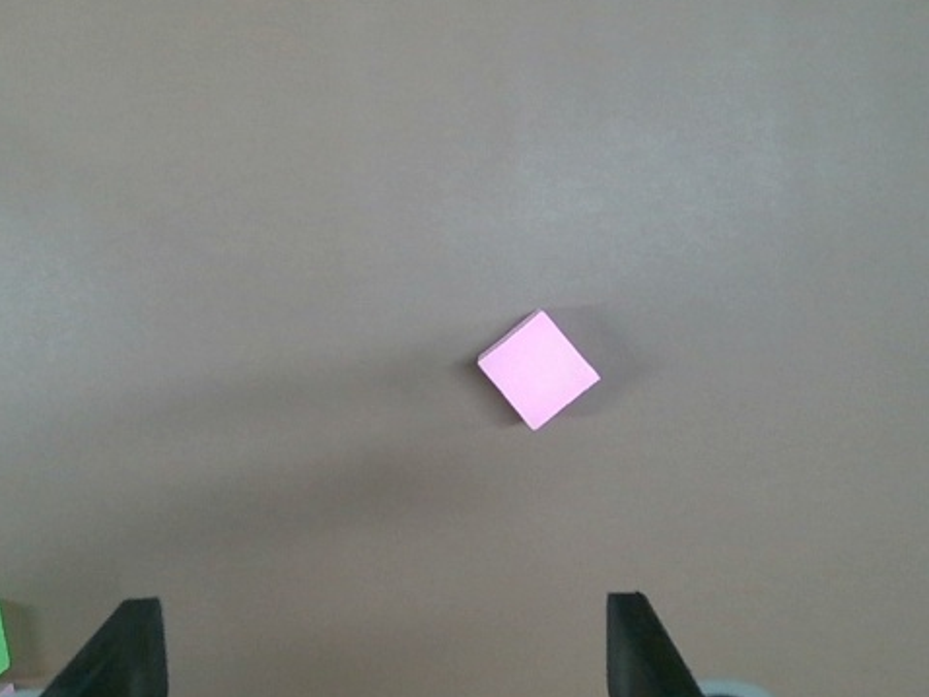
- How much further along its pointing direction must the tool tip go to reach the level of the loose pink block near <537, 369>?
a. 22.0 inches b. 14.3 inches
- b
- To grab the loose pink block near <537, 369>, do I steer left or right?
a. left b. right
- b
